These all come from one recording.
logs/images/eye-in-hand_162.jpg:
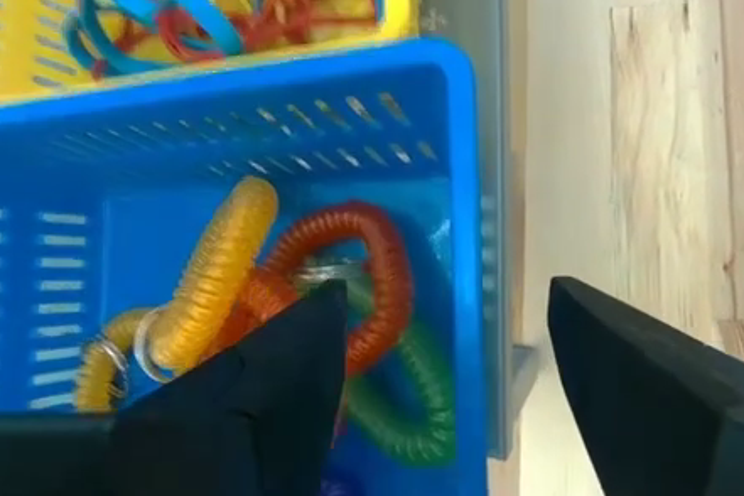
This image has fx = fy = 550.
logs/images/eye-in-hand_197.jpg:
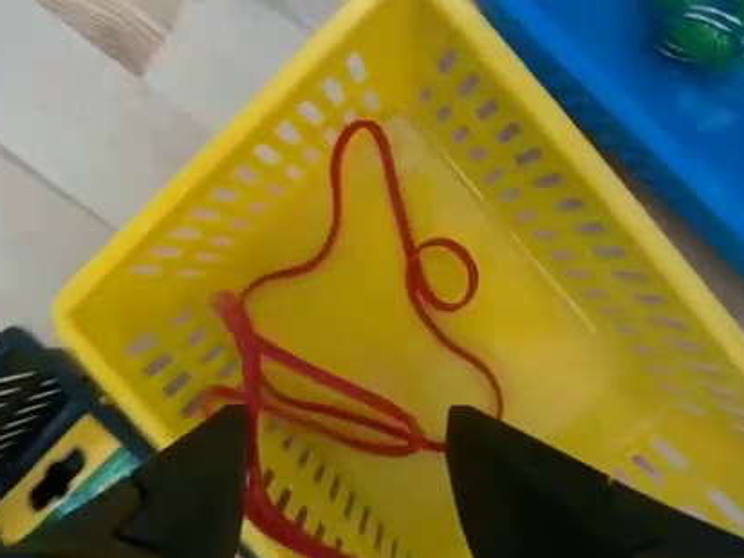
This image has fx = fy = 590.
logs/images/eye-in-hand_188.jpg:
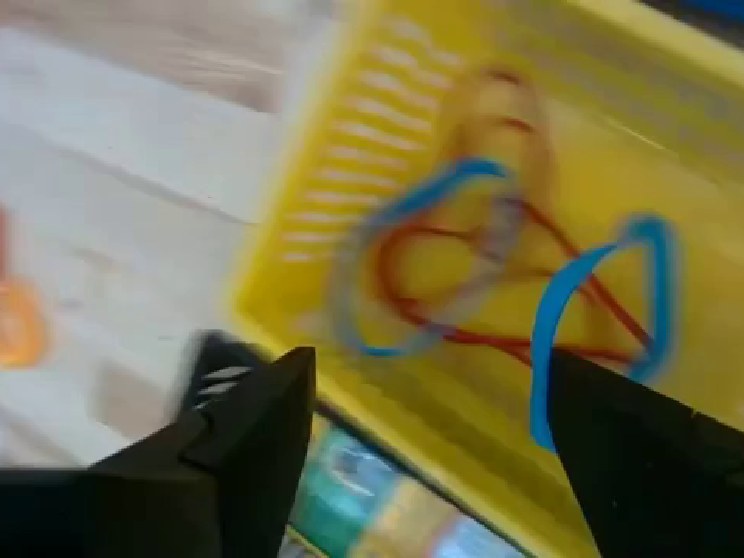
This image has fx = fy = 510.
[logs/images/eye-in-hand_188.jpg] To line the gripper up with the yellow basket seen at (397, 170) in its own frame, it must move 1.2 inches up.
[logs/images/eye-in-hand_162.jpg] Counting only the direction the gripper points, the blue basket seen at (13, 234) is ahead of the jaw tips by 1.9 inches.
